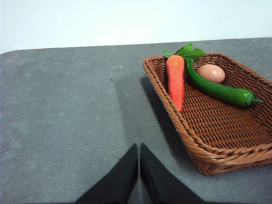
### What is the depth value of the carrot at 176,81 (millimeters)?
Close to 362 mm.

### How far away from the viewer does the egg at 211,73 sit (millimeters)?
Looks like 402 mm.

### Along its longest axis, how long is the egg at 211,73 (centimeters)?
Around 6 cm, longest side.

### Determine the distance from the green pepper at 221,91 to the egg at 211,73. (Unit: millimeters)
My estimate is 58 mm.

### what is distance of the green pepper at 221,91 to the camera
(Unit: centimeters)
About 36 cm from the camera.

